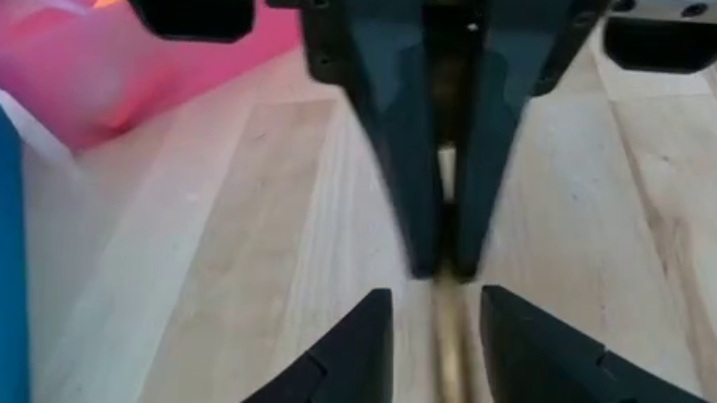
- Tell me whether point [255, 346] is closer to the camera than point [446, 237]. Return JSON.
- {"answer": false}
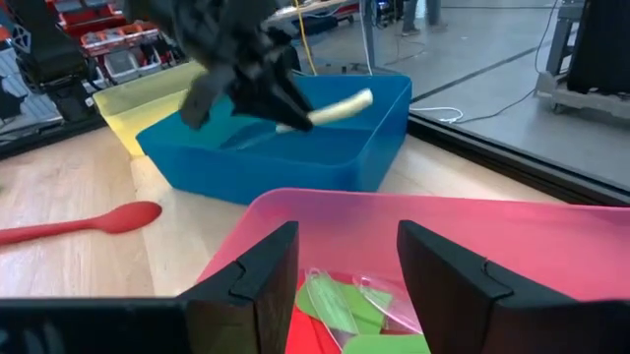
- Tell me whether point [121, 34] is closer to the camera than point [294, 183]. Return JSON.
- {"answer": false}
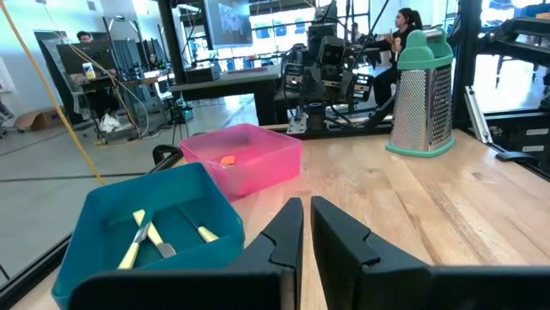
- Tell me whether point [33, 145] is closer to the camera than point [411, 188]. Return JSON.
- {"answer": false}
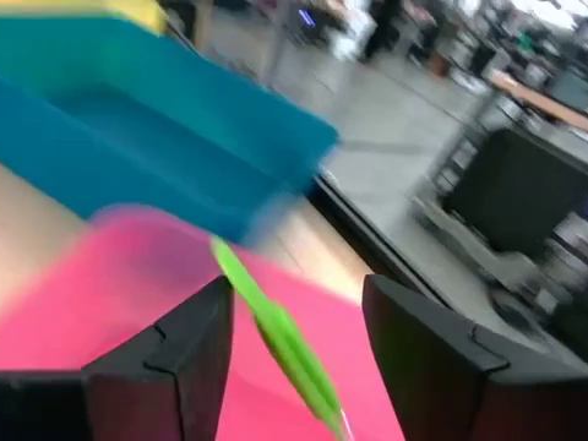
- Tell me whether point [418, 352] is closer to the camera than point [539, 275]. Return JSON.
- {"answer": true}
